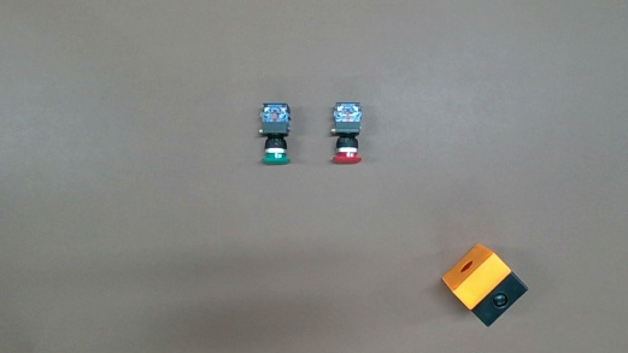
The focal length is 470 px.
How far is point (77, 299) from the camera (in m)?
0.66
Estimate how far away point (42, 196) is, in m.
0.65
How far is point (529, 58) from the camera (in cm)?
63.8
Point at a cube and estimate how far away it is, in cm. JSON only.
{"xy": [480, 280], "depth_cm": 58.1}
